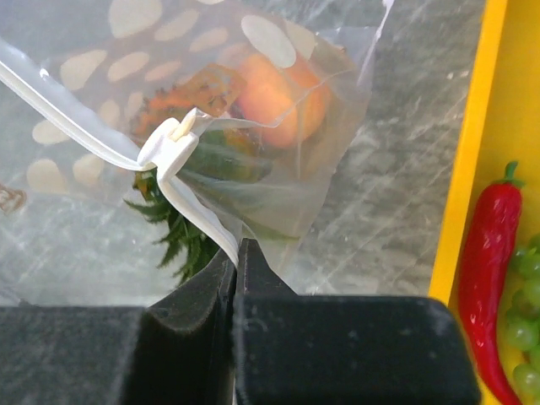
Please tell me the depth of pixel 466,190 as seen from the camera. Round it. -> 23 centimeters
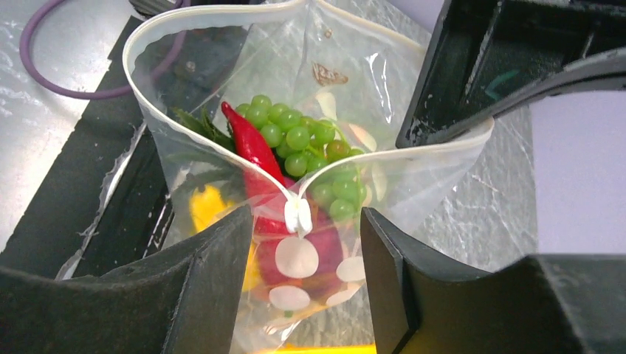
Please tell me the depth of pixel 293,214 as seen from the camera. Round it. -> 16 centimeters
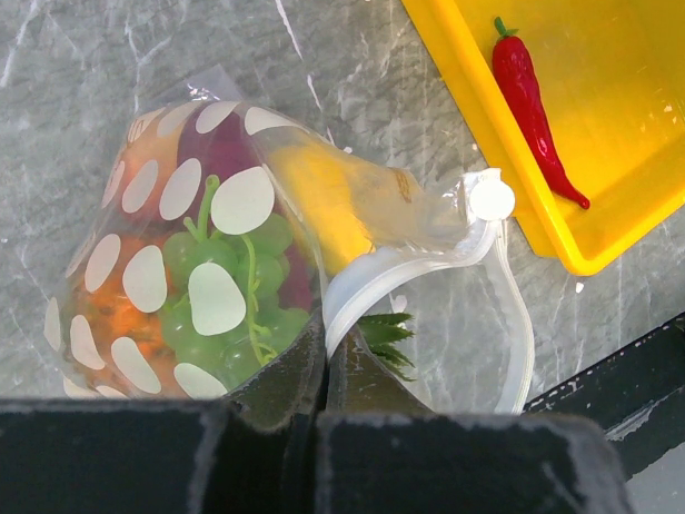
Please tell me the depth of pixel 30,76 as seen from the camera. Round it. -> 31 centimeters
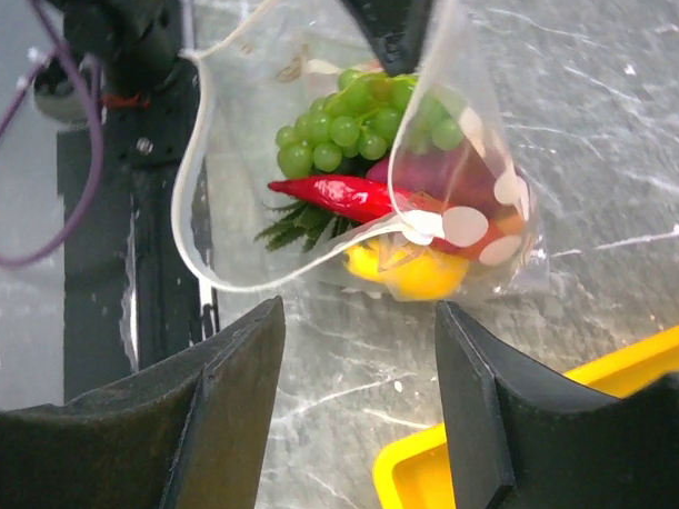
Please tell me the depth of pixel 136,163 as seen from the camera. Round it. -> 44 centimeters
